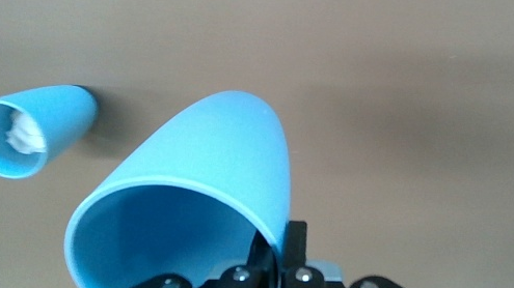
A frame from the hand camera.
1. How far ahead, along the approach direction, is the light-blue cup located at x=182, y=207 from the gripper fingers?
3.5 centimetres
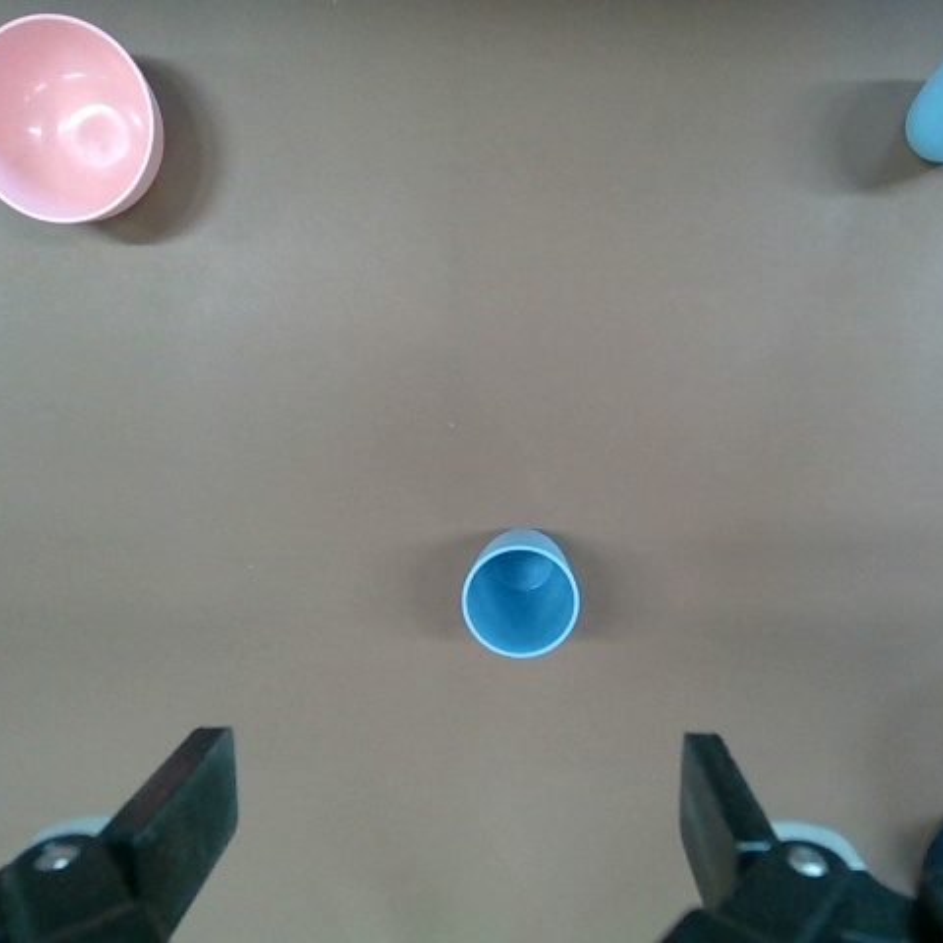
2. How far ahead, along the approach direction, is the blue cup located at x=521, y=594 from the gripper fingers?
42.9 centimetres
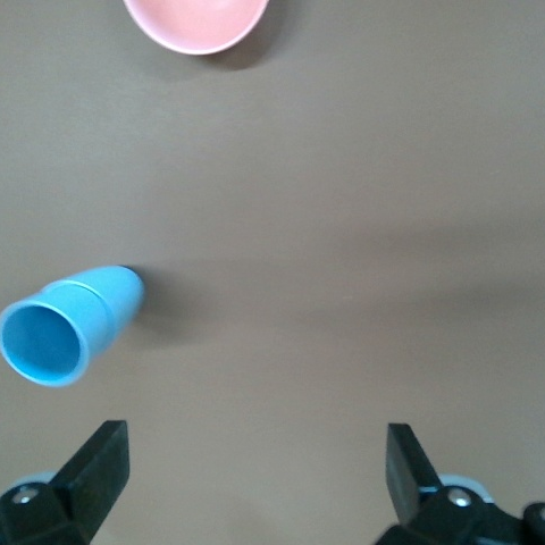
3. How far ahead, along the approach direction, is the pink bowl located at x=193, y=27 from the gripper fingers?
28.6 centimetres
